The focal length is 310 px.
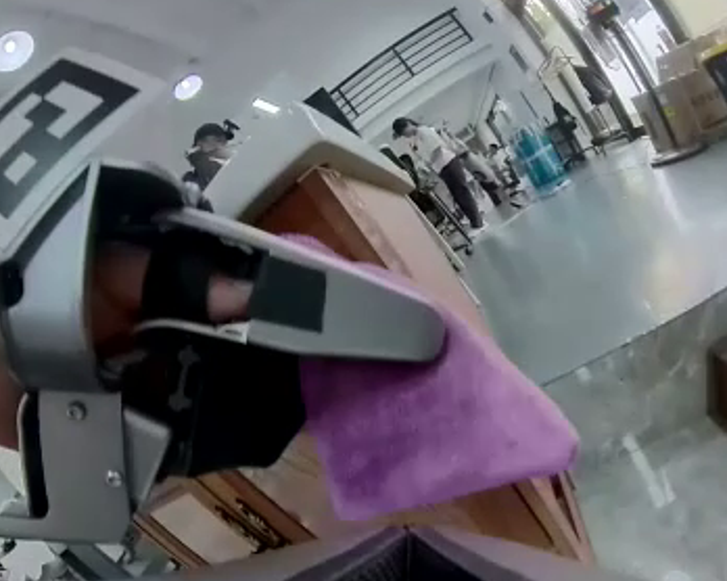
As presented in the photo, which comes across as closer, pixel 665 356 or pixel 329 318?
pixel 329 318

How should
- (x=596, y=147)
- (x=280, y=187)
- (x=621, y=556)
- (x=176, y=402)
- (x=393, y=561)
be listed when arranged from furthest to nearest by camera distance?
(x=596, y=147) > (x=621, y=556) > (x=280, y=187) > (x=176, y=402) > (x=393, y=561)

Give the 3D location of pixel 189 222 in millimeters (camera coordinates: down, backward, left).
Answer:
(-21, -91, 51)

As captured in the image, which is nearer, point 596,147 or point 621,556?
point 621,556

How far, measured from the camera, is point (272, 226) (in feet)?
0.614

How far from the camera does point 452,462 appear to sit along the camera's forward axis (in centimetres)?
10.9

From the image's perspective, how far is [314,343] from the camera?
0.321 ft

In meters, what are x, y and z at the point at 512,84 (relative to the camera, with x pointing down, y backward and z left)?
(-3.477, -4.626, -2.256)

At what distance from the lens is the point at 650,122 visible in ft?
5.664

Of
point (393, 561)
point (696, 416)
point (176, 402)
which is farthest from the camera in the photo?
point (696, 416)

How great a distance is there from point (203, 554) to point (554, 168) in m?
5.216

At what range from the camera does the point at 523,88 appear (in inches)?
178.39

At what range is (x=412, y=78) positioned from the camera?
530.4 cm

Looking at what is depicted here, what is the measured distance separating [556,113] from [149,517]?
5.728 m

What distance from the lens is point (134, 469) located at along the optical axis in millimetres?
79

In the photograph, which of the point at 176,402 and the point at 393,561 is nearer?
the point at 393,561

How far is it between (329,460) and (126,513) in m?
0.077

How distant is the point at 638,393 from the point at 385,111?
605.4cm

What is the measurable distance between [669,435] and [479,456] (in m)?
0.818

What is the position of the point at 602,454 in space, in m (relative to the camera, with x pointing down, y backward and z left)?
(0.367, -0.554, -0.571)

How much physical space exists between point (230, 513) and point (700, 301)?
2.867 feet

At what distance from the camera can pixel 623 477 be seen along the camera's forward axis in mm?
489

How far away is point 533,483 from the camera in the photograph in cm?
18.9
